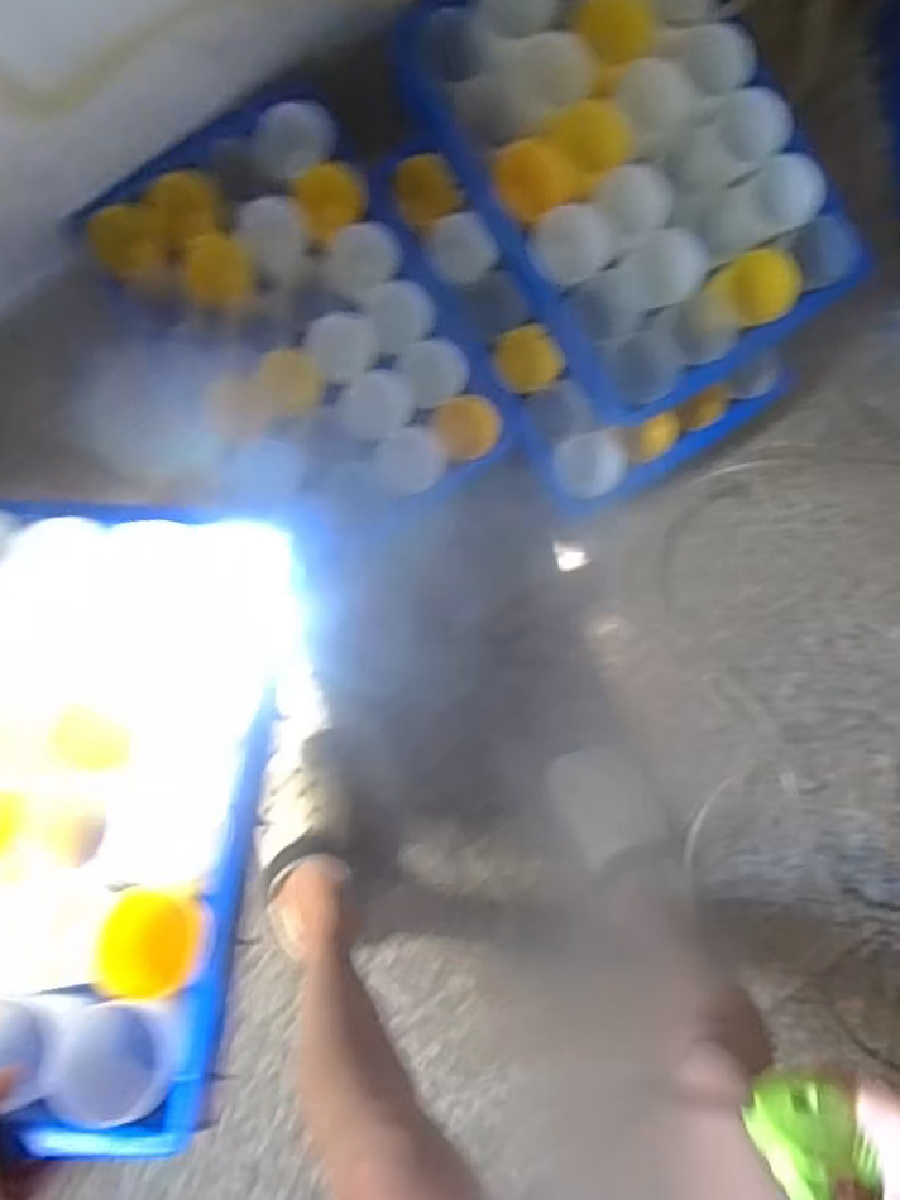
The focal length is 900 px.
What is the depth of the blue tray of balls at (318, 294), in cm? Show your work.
Edges: (208, 124), (415, 495)
Physical size ≈ 41.9 cm
Size in pixels = sqrt((415 - 208)^2 + (495 - 124)^2) = 425 px
Distance from the camera = focal length * physical size / size in pixels = 900 * 41.9 / 425 = 88.7 cm
